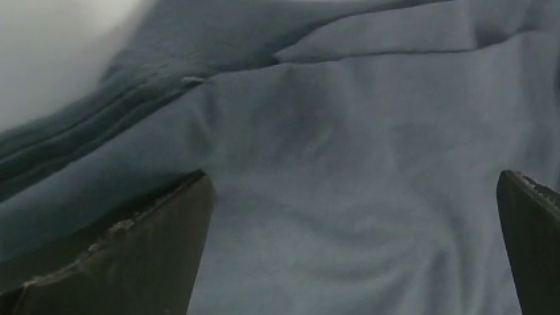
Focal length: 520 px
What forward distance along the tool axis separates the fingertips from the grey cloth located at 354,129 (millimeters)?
Around 25mm to go.
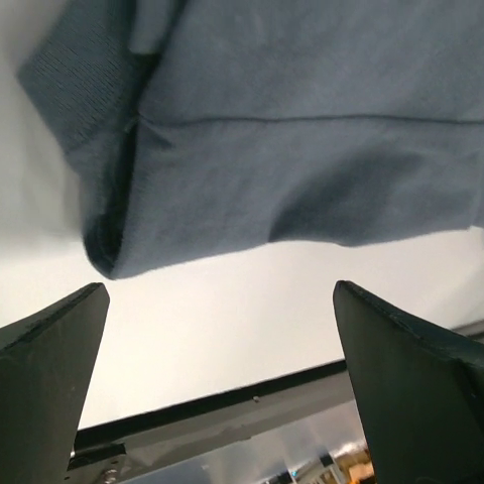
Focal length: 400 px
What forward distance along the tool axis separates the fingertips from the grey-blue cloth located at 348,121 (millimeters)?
Around 54mm to go.
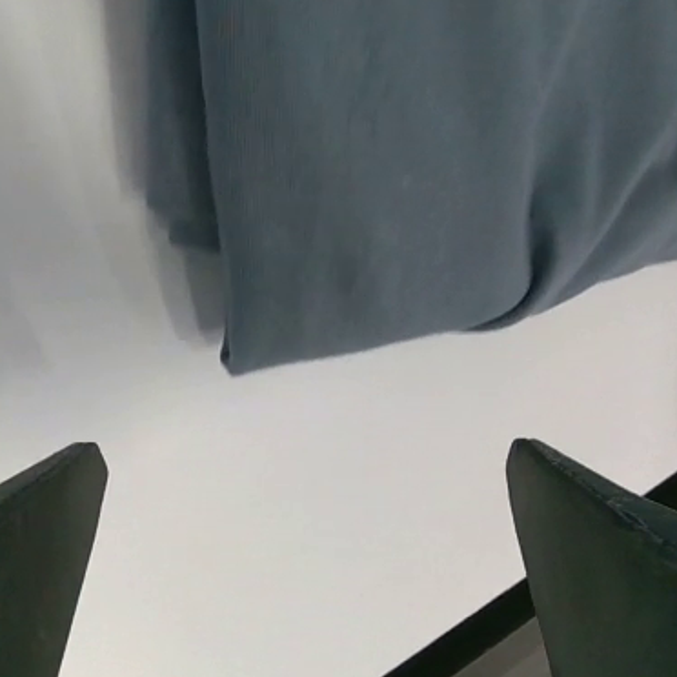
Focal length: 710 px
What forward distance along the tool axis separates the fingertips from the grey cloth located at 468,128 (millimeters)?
Around 69mm to go.
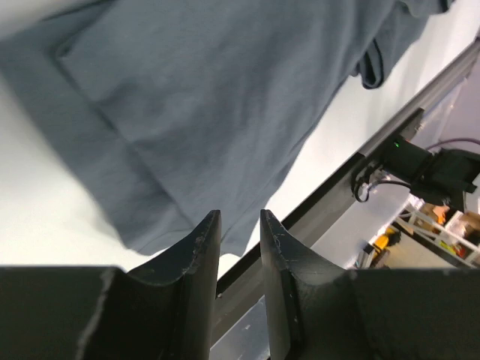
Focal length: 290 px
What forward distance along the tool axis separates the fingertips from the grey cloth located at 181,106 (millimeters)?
Around 70mm to go.
